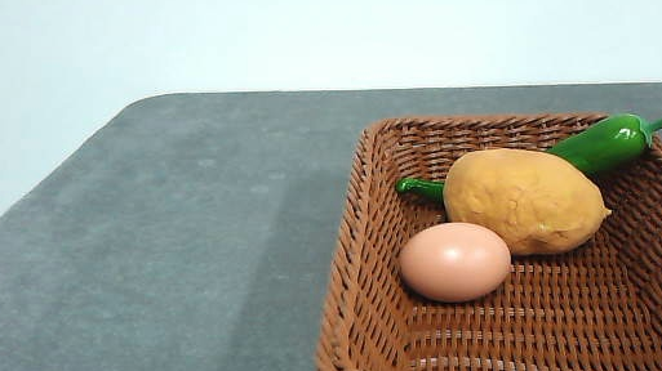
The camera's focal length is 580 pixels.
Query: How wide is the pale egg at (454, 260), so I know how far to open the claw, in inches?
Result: 2.3 in
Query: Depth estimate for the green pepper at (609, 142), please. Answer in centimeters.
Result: 36.8 cm
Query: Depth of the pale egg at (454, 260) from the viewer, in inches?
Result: 11.9 in
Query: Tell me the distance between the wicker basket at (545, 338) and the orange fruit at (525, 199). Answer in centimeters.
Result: 7.9 cm
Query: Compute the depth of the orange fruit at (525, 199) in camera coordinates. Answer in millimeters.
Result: 325 mm
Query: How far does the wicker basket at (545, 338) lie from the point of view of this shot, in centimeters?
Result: 30.0 cm
